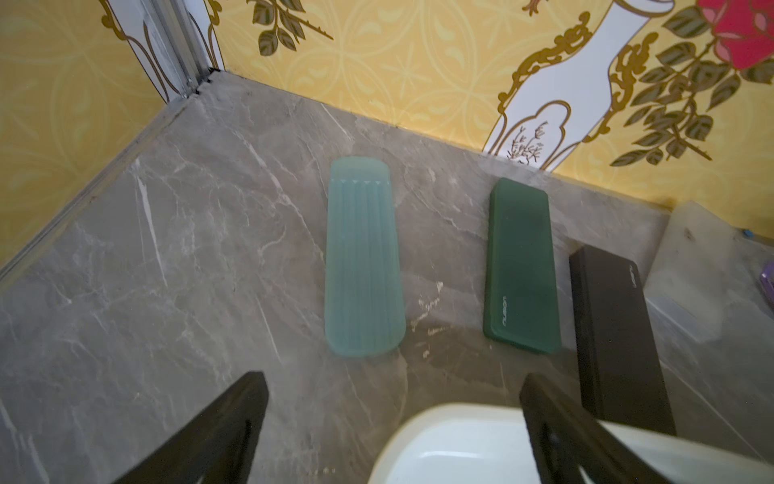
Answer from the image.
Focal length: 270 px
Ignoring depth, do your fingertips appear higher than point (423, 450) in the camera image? Yes
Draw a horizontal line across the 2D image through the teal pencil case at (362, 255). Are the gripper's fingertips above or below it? Below
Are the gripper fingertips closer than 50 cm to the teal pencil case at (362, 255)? Yes
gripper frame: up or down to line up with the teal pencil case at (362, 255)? Down
